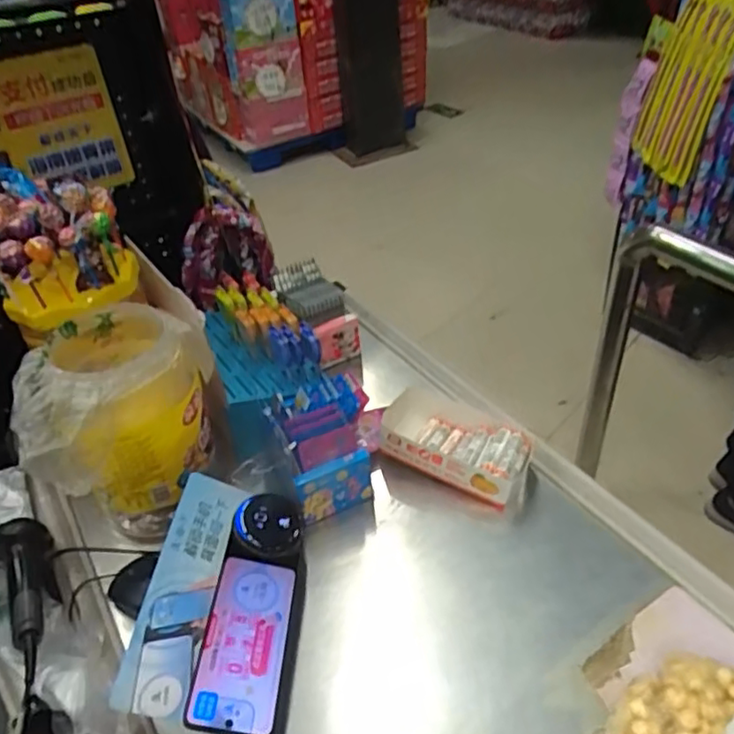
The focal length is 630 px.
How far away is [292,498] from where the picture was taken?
691 mm

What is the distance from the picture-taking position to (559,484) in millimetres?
733

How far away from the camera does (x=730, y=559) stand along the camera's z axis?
1595 mm

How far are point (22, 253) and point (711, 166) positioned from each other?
5.201ft

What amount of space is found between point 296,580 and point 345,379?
0.841ft

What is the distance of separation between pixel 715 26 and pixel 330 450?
1410 millimetres

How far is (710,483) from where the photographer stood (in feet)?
5.628

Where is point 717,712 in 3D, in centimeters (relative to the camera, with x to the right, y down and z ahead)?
(27.4, 27.0, 49.5)

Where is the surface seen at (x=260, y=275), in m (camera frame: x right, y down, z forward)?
(-0.171, -0.147, 1.019)

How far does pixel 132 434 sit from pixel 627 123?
5.586 ft

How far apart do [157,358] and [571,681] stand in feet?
1.591

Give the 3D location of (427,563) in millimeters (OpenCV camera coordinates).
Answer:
(64, 209, 676)

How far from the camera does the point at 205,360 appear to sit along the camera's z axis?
27.80 inches

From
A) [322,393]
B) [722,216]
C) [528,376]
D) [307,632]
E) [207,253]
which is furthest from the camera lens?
[528,376]

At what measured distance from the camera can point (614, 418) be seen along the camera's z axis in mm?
1996

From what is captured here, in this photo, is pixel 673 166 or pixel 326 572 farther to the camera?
pixel 673 166

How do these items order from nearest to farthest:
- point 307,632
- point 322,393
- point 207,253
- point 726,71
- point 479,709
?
point 479,709 → point 307,632 → point 322,393 → point 207,253 → point 726,71

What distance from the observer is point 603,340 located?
138.9 centimetres

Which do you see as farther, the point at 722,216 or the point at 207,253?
the point at 722,216

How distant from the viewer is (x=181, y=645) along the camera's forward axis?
556mm

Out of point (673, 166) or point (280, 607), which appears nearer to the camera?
point (280, 607)

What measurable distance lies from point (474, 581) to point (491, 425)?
0.198 meters

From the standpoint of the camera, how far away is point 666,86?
160.3 cm
